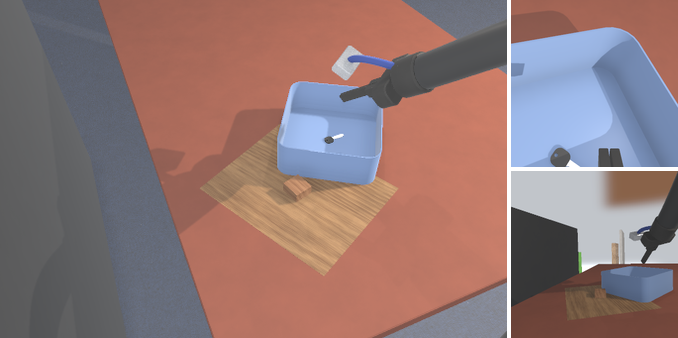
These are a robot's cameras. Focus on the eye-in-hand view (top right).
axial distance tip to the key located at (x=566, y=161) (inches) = 2.9
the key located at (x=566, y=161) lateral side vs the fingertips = left
